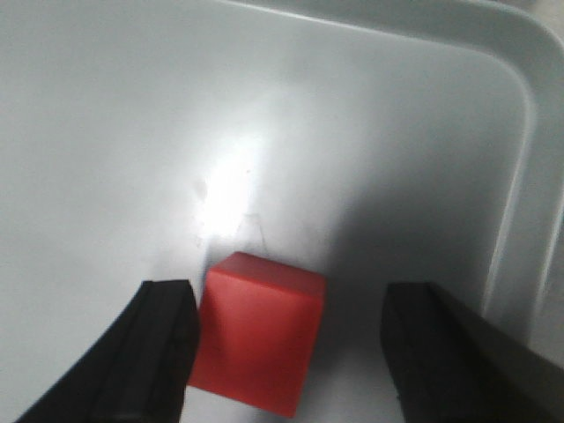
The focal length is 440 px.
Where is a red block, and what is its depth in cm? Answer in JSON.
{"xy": [261, 307], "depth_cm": 12.8}
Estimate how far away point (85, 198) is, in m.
0.173
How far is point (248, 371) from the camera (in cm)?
12.8
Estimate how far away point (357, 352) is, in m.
0.163
